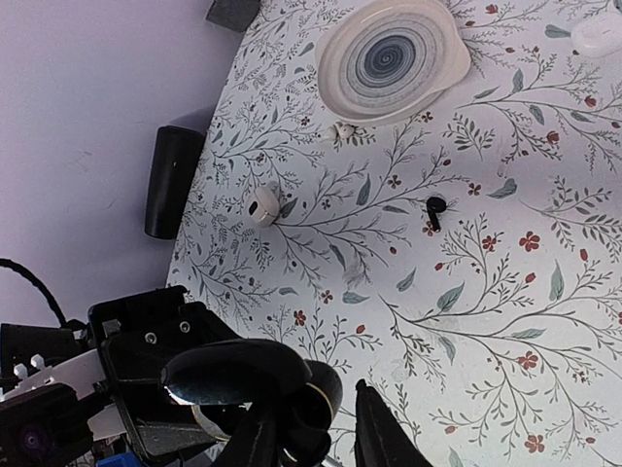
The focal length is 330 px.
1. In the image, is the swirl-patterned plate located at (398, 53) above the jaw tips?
yes
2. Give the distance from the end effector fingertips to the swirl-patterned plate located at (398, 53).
approx. 0.363 meters
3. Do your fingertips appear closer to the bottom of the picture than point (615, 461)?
no
